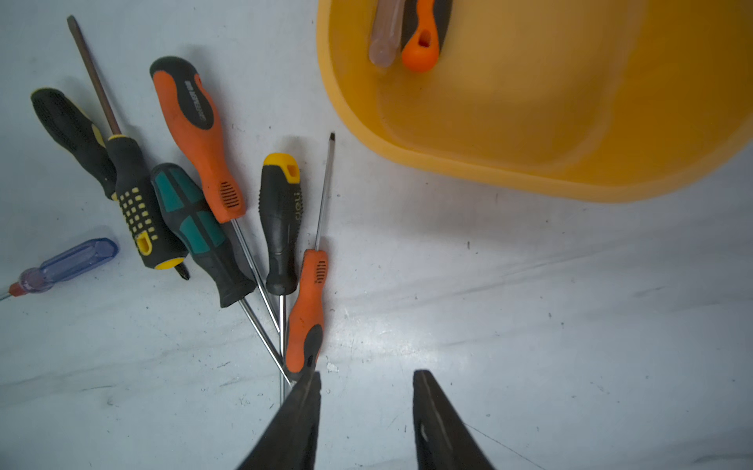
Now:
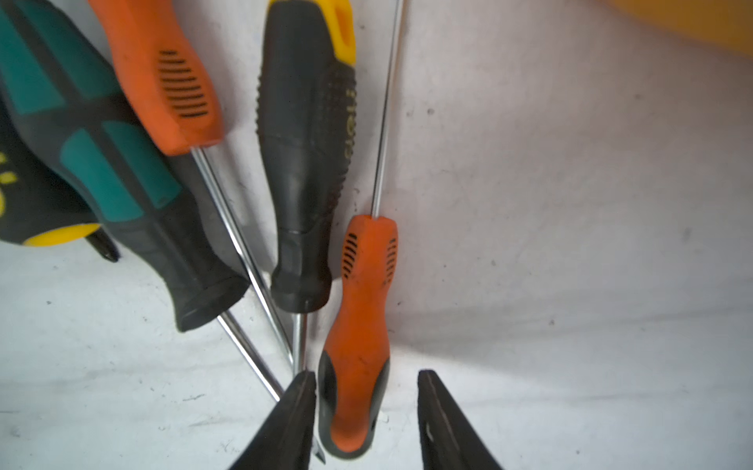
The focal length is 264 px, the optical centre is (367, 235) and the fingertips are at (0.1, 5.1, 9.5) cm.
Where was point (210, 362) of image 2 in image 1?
[234, 339]
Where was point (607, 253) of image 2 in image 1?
[434, 257]
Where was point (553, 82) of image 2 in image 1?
[389, 180]
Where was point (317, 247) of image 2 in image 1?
[288, 260]
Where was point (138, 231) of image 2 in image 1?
[207, 257]
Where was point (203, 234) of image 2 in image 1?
[234, 260]
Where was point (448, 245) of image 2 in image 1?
[355, 258]
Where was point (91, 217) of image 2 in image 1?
[185, 253]
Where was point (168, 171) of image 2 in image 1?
[220, 230]
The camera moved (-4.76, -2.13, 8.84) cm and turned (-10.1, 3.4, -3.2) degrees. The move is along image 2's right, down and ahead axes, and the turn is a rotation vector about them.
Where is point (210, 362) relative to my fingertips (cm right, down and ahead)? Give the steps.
Match in image 1: (234, 339)
Lens distortion: small
Corrected for the turn = (234, 339) rotated by (10.1, -3.4, 3.2) degrees = (217, 283)
Parallax in y = 283 - 362 = -79 px
Pixels from centre = 283 - 235 = 48 px
Depth = (focal length * move down - pixels from centre * move ahead) / parallax = (264 * (-2.13) - 48 * 8.84) / (-79) = (-562.32 - 424.32) / (-79) = -986.64 / (-79) = 12.5 cm
Right of the camera ≈ -7.4 cm
Down from the camera ≈ 5.7 cm
Offset = (right, down, depth) - fingertips = (-7.4, 5.7, 12.5) - (0.1, 5.1, 9.5) = (-7.5, 0.6, 3.0) cm
Between the fingers? no
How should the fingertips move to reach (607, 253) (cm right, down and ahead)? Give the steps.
Match in image 1: (434, 257)
Lens distortion: small
Corrected for the turn = (434, 257) rotated by (10.1, -3.4, 3.2) degrees = (417, 214)
Parallax in x = 417 - 607 = -190 px
Pixels from centre = 417 - 367 = 50 px
Depth = (focal length * move right - pixels from centre * move ahead) / parallax = (264 * (-4.76) - 50 * 8.84) / (-190) = (-1256.64 - 442) / (-190) = -1698.64 / (-190) = 8.9 cm
Right of the camera = (x - centre x) * depth / focal length = (607 - 367) * 8.9 / 264 = 8.1 cm
Down from the camera = (y - centre y) * depth / focal length = (253 - 235) * 8.9 / 264 = 0.6 cm
Offset = (right, down, depth) - fingertips = (8.1, 0.6, 8.9) - (0.1, 5.1, 9.5) = (8.0, -4.5, -0.6) cm
Between the fingers? no
